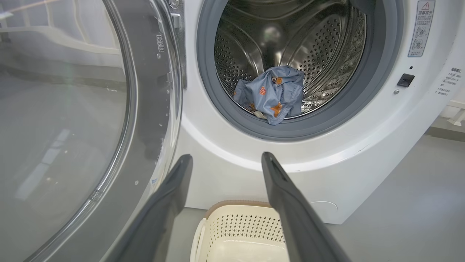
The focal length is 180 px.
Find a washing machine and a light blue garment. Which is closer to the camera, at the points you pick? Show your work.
Washing machine: at (155, 86), depth ≈ 23.9 cm
Light blue garment: at (275, 88), depth ≈ 40.1 cm
Depths: 23.9 < 40.1
Closer to the camera: washing machine
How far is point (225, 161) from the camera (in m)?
0.392
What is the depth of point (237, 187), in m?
0.442
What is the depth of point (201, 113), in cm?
34.8
